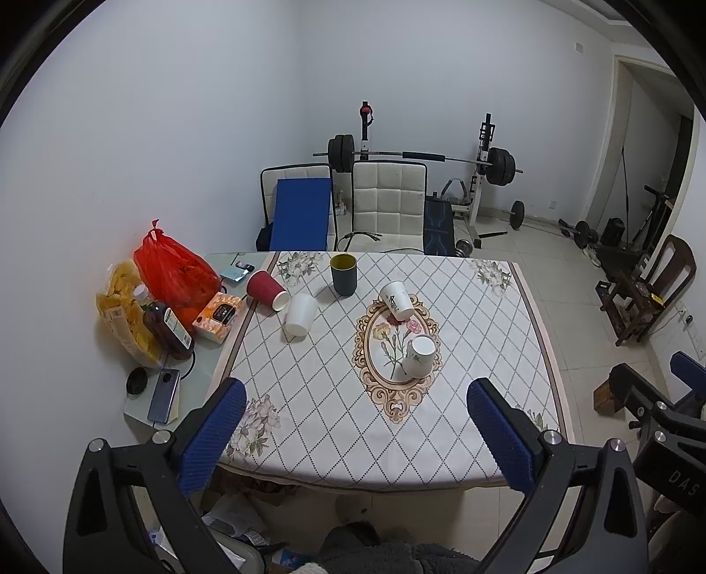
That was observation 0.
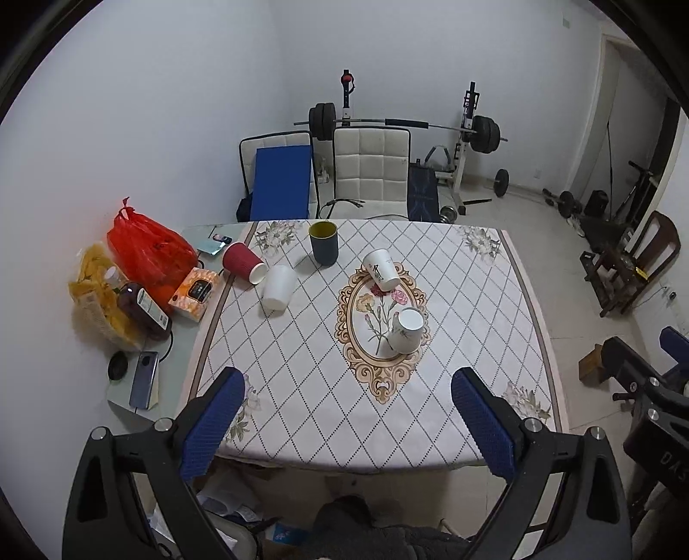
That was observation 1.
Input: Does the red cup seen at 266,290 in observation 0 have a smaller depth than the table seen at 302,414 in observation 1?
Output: no
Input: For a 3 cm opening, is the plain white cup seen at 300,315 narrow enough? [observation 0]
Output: no
